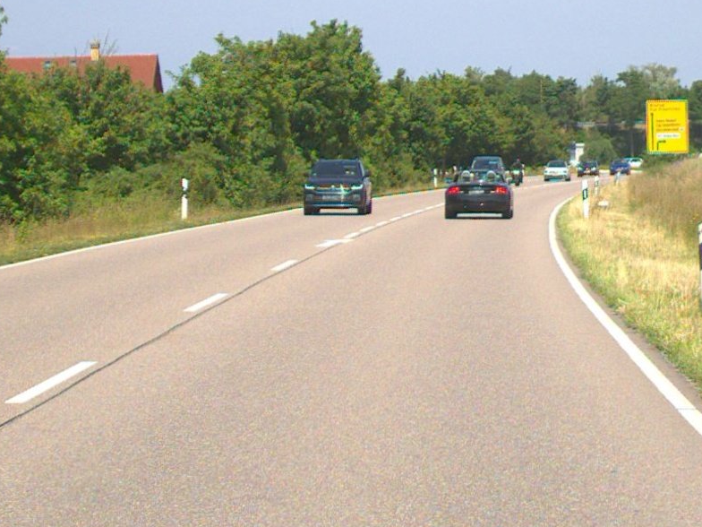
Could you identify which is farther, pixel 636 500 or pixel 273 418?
pixel 273 418

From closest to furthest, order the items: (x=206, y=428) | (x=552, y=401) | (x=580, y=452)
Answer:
(x=580, y=452) → (x=206, y=428) → (x=552, y=401)

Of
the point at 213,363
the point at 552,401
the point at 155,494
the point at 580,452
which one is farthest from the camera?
the point at 213,363

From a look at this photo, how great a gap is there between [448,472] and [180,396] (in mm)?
5196

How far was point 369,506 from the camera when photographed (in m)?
13.7

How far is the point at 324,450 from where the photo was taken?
649 inches

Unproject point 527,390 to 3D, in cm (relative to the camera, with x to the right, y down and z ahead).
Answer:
(118, 84, 2055)

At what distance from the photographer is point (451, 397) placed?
1999 cm

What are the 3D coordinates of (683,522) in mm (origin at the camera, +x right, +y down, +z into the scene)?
(1421, 1097, 13098)

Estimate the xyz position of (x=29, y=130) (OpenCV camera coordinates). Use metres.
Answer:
(-7.34, -3.02, 70.43)

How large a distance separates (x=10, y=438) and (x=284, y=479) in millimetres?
2545

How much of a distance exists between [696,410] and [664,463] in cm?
332

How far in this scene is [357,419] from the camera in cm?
1846

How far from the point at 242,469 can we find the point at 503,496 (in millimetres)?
1717

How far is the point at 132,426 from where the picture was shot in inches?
704

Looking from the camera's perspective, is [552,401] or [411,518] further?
[552,401]

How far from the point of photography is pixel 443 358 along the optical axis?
24.2m

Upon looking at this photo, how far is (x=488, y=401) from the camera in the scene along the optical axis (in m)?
19.7

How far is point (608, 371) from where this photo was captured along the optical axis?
22.4m

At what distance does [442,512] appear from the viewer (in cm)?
1351

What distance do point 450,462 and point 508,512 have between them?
237cm

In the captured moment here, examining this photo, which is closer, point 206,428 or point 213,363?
point 206,428

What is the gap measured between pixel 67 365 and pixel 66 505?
942 centimetres
